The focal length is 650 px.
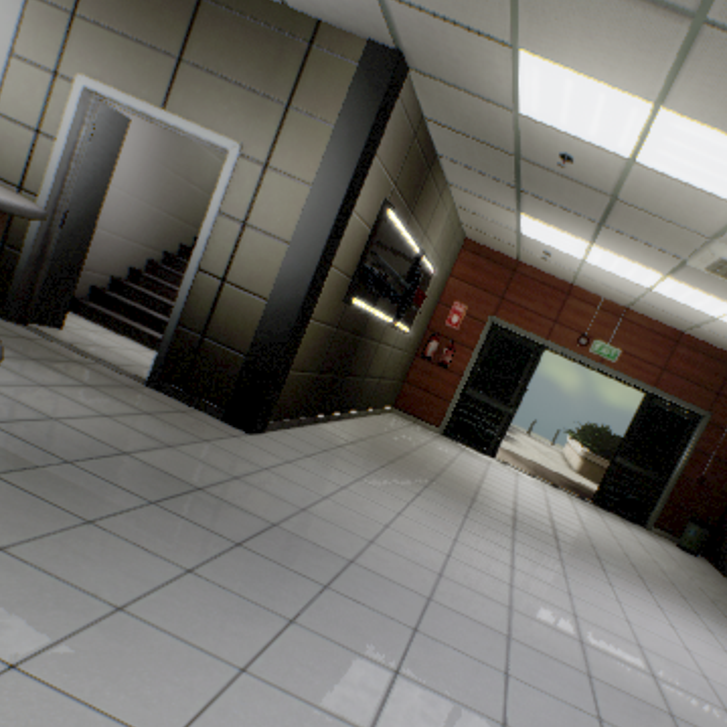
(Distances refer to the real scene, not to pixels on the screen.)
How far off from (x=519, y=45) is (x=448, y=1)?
0.52m

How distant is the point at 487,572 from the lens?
4472mm

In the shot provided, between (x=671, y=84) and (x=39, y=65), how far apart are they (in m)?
5.15

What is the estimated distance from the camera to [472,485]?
7.83 metres

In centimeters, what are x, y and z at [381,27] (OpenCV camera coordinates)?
(18, -241, 530)

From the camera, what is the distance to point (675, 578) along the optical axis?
7.23m

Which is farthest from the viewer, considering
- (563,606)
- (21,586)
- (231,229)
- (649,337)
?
(649,337)

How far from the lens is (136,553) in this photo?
9.15 ft

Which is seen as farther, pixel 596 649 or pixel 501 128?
pixel 501 128

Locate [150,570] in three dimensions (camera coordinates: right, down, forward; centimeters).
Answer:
(-87, 87, 269)

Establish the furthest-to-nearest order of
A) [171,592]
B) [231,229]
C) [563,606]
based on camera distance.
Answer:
[231,229] → [563,606] → [171,592]

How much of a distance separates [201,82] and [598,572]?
5.58m

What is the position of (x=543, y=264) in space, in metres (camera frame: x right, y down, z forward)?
(2.96, -1.53, 10.65)

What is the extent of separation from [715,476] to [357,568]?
359 inches

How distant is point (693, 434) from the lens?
10609 mm

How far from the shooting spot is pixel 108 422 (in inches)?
177

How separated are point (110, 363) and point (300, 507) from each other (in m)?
2.88

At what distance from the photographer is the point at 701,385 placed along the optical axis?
10.5 meters

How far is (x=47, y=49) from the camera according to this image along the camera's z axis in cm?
632

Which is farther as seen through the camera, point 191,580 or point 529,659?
point 529,659

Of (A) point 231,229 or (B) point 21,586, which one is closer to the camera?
(B) point 21,586

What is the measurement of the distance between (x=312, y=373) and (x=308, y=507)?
2.52 m

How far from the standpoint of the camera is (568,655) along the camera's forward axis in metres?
3.48
